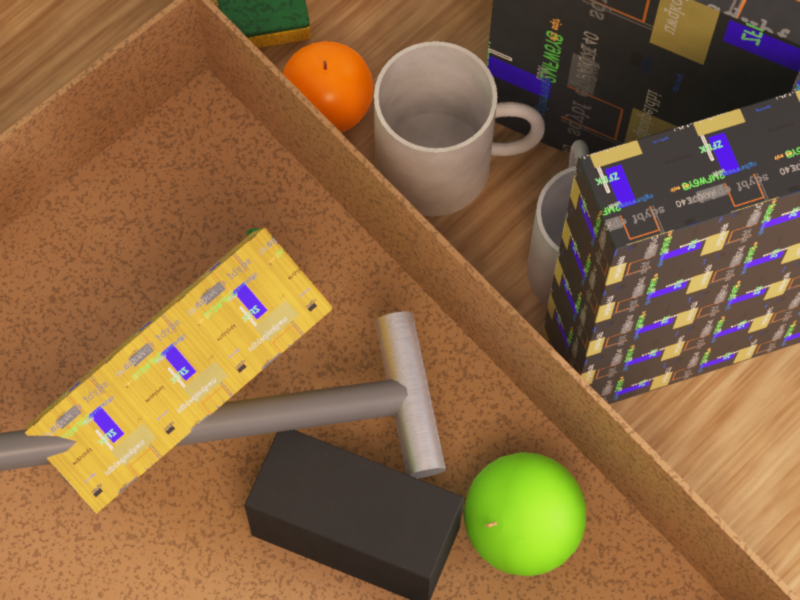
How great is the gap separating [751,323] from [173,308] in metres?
0.39

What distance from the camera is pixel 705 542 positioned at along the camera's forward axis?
1.36 meters

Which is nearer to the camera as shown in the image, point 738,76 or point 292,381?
point 738,76

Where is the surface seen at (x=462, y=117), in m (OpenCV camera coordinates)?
(0.047, -0.137, 1.539)

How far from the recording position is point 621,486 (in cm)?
143.3

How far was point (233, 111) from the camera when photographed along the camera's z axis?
1.55m

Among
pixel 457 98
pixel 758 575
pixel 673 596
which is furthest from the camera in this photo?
pixel 457 98

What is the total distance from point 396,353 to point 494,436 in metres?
0.12

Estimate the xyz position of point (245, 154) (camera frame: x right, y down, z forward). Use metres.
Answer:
(-0.115, -0.109, 1.536)

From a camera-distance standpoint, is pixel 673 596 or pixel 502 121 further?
pixel 502 121

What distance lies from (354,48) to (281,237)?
0.17 metres

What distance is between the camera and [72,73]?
156.3cm

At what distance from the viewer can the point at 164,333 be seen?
1323mm

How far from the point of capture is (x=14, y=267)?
4.932 feet

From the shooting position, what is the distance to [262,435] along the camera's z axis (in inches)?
57.43

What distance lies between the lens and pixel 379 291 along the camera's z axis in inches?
58.97

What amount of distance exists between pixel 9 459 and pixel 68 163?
0.952 feet

